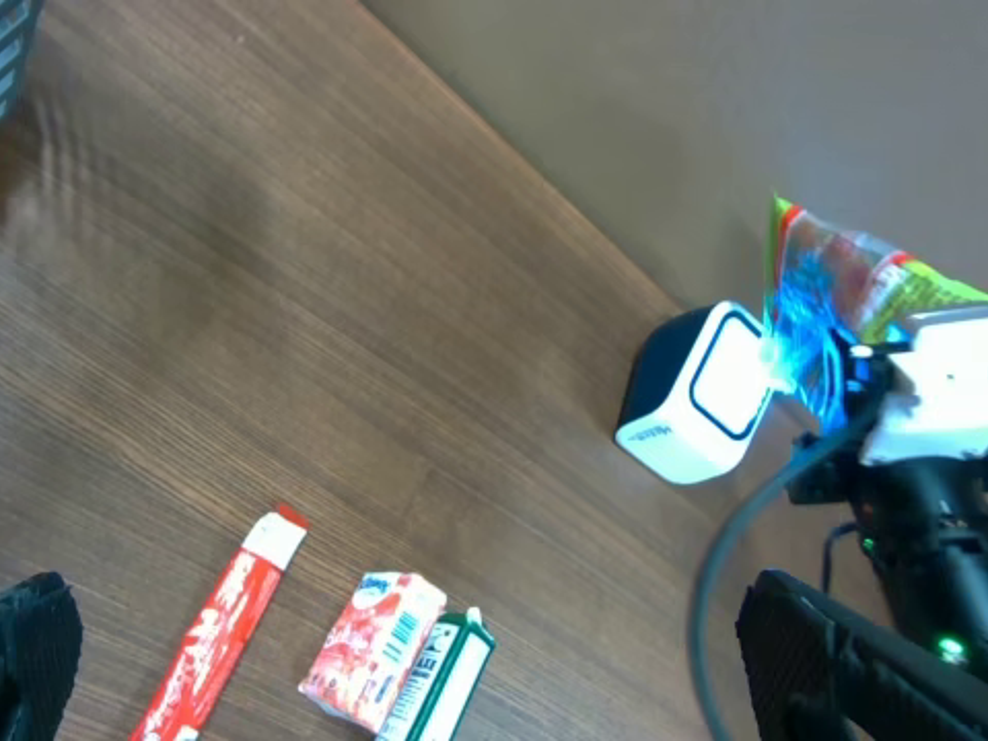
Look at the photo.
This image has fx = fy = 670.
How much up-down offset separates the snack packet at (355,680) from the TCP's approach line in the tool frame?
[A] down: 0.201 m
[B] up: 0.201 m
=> [A] down: 0.201 m
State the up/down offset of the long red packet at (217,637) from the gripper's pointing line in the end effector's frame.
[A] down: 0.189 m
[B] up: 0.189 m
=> [A] down: 0.189 m
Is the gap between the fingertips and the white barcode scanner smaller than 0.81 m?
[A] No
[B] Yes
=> [B] Yes
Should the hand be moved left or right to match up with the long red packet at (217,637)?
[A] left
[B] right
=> [A] left
